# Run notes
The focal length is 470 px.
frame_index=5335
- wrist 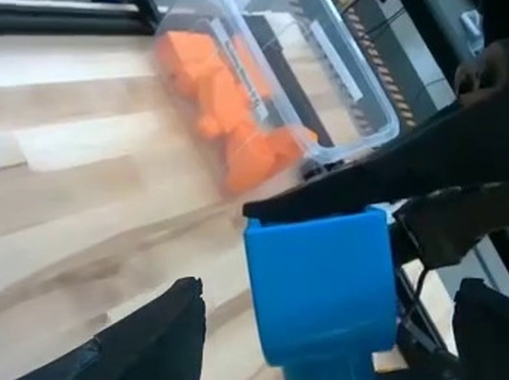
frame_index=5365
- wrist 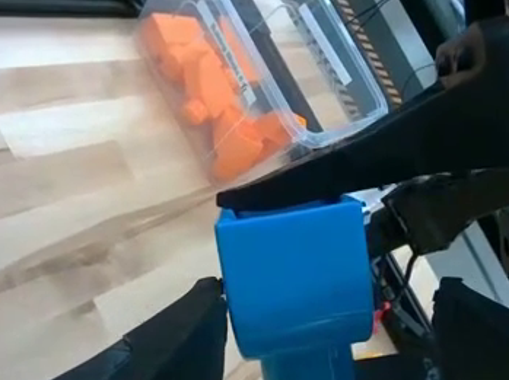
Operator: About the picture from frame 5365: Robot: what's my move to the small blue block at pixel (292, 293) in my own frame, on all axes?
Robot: 0.4 inches left, 0.0 inches up and 0.1 inches forward
